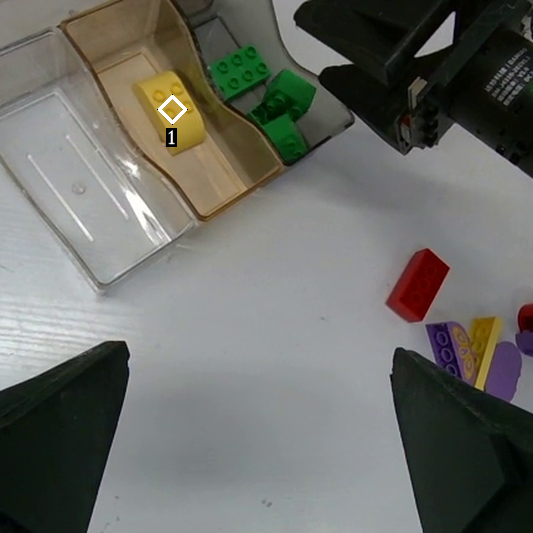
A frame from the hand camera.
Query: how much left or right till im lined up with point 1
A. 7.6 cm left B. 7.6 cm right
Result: A
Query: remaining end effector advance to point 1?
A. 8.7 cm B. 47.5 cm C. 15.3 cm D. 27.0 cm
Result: D
